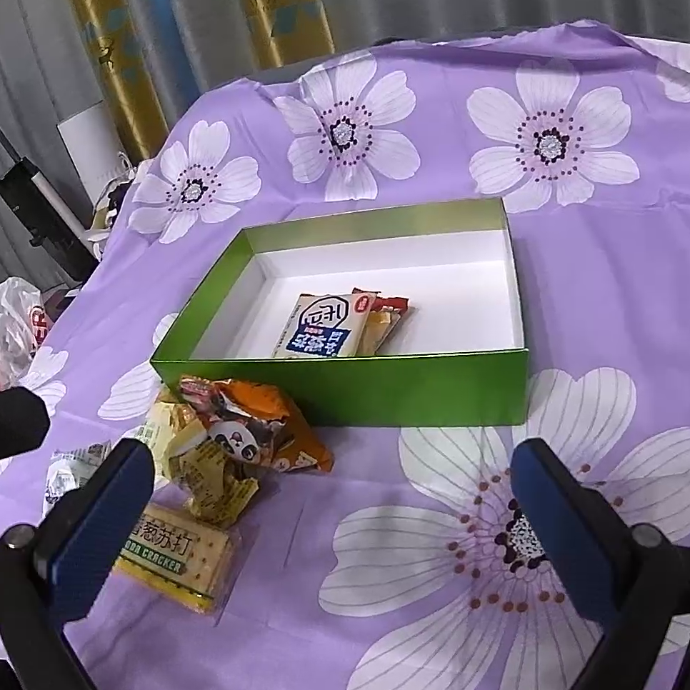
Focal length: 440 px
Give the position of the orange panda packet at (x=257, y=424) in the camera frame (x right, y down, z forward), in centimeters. (-4.6, 6.0, 24.2)
